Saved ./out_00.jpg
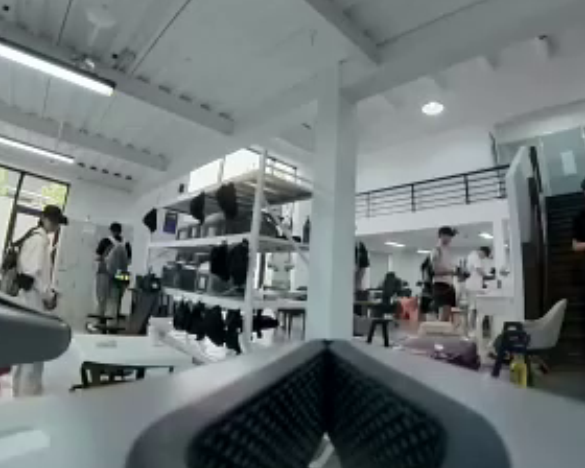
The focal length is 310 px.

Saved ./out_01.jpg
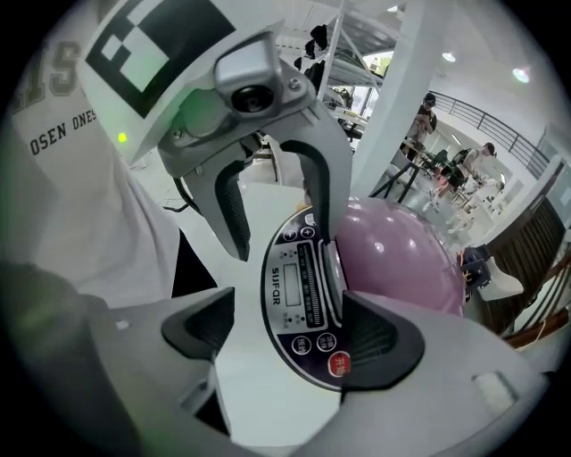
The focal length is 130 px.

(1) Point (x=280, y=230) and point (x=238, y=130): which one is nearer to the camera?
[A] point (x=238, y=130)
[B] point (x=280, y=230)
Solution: [A] point (x=238, y=130)
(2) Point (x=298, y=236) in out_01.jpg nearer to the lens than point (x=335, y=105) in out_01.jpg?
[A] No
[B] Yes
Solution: [B] Yes
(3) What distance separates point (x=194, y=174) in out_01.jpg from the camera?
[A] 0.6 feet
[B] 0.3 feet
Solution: [B] 0.3 feet
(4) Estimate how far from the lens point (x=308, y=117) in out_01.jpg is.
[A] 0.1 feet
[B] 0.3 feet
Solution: [B] 0.3 feet
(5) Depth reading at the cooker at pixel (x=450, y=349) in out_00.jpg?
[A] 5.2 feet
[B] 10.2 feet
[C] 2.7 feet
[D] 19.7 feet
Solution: [C] 2.7 feet
